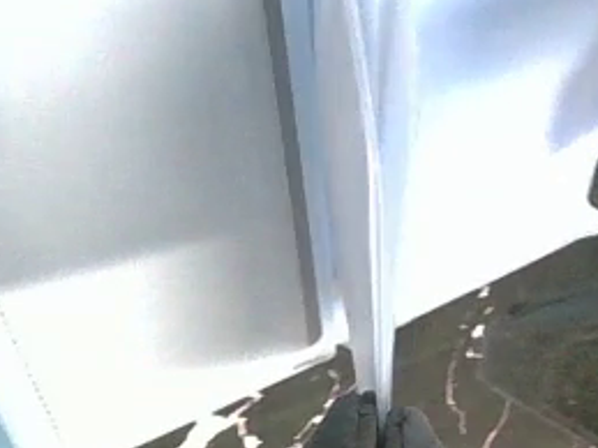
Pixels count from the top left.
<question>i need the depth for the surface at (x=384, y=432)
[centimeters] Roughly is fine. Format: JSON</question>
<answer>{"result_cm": 13}</answer>
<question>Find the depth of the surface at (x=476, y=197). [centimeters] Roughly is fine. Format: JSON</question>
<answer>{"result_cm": 20}</answer>
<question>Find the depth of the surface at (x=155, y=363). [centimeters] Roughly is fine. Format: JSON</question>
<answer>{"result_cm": 19}</answer>
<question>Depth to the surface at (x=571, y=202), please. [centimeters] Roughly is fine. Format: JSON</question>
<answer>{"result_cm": 22}</answer>
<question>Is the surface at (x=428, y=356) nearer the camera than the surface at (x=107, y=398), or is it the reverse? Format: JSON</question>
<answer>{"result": "surface at (x=107, y=398)"}</answer>
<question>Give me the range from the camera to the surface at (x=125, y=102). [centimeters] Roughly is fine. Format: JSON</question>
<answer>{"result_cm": 16}</answer>
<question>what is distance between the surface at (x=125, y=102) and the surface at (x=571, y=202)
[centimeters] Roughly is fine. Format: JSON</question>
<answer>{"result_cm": 10}</answer>
